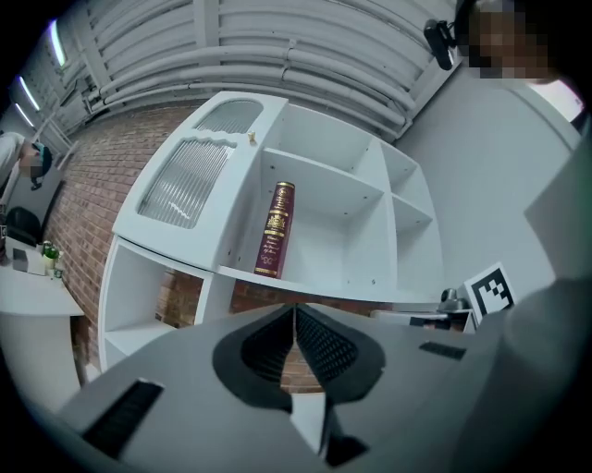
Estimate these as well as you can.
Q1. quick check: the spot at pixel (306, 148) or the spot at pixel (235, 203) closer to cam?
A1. spot at pixel (235, 203)

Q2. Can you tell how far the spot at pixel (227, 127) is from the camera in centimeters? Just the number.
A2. 33

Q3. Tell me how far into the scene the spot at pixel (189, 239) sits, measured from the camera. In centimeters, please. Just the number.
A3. 22

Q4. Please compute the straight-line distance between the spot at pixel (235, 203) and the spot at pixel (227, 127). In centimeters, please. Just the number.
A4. 28

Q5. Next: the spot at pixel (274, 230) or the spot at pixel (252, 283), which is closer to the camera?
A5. spot at pixel (274, 230)

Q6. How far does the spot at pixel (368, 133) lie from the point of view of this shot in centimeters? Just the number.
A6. 49

